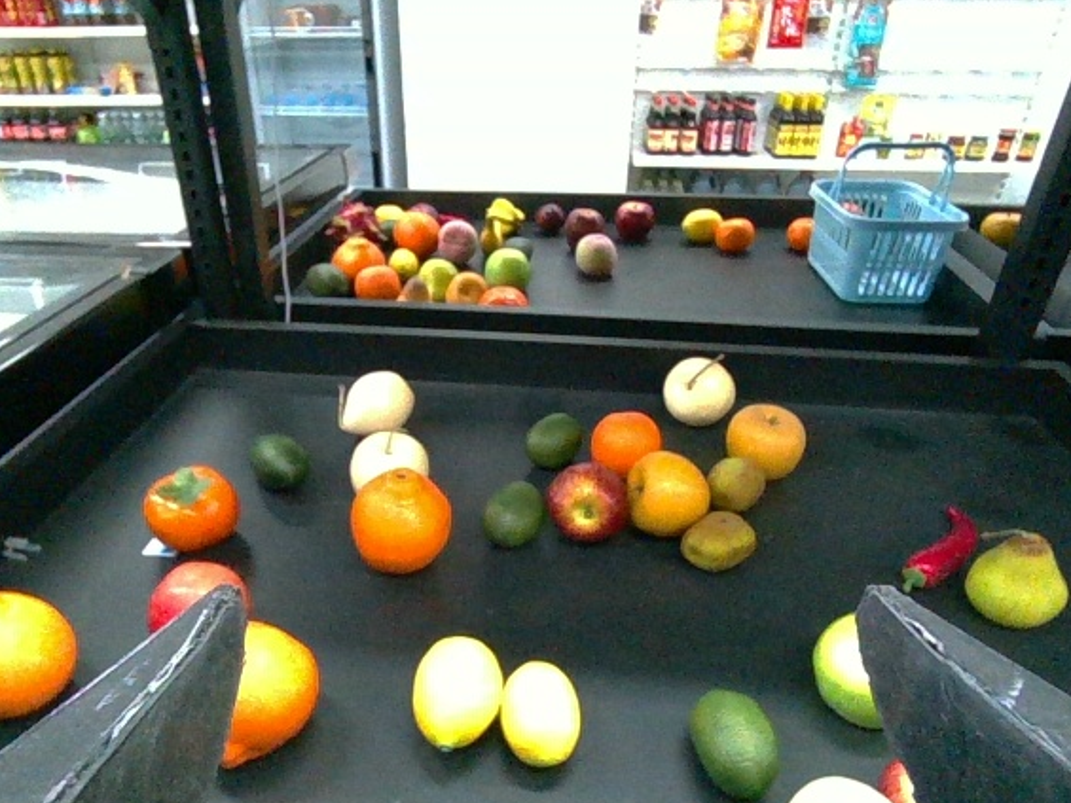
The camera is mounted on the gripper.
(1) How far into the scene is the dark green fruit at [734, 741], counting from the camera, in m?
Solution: 0.514 m
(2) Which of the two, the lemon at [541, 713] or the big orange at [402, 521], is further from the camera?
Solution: The big orange
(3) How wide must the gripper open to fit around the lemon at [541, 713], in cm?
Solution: 6.0 cm
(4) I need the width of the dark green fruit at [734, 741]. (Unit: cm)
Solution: 5.5 cm
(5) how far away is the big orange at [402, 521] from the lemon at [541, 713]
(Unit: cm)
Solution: 22.7 cm
